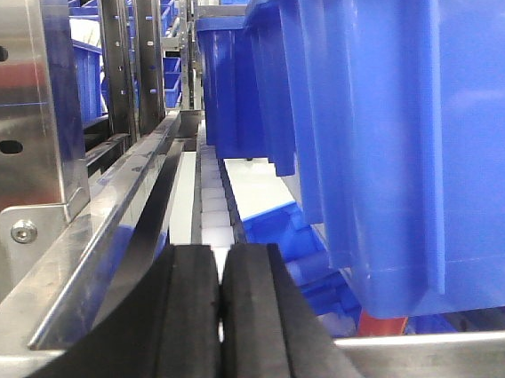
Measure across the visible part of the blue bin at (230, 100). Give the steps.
Real size ≈ 17.2 cm
Endpoints: (219, 18), (238, 157)
Size in the image = √((238 − 219)² + (157 − 18)²) = 140 px
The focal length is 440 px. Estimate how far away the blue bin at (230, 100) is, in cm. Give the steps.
Depth = focal length × real size / size in the image = 440 × 17.2 / 140 = 54.1 cm
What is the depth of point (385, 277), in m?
0.20
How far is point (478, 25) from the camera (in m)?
0.18
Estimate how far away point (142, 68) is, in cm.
92.8
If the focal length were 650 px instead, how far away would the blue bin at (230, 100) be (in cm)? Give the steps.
Depth = focal length × real size / size in the image = 650 × 17.2 / 140 = 79.9 cm
